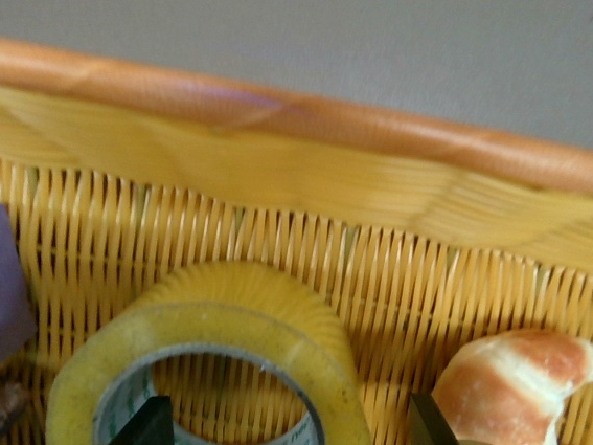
planar gripper move to the peeled orange toy seen at (516, 390) = 82 millimetres to the right, 12 millimetres up
